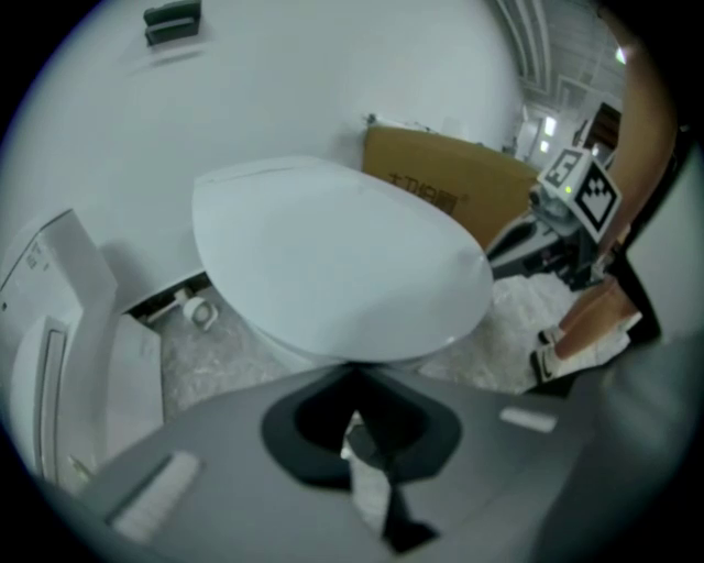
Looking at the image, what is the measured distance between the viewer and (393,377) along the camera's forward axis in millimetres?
84

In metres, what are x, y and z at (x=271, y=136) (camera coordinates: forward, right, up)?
(0.469, -0.305, 0.554)

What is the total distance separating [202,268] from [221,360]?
42.7 cm

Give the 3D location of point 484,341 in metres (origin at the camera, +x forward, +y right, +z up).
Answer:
(0.602, 0.591, -0.261)

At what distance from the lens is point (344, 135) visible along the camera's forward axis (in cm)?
62.4

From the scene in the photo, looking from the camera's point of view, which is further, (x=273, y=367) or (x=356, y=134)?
(x=356, y=134)

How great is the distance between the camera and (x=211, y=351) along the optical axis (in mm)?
481

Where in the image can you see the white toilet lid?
(340,264)

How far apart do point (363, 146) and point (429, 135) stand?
0.384 meters

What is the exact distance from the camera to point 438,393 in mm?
61

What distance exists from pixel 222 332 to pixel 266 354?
218 millimetres

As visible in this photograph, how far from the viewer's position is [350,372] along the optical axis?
0.318 ft

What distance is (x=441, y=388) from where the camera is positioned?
65mm

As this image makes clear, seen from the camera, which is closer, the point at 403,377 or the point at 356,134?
the point at 403,377

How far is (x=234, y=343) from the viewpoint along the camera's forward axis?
52.0 centimetres

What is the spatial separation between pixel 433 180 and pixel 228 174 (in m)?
0.656

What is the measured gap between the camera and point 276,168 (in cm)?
35.1

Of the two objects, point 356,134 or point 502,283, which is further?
point 502,283
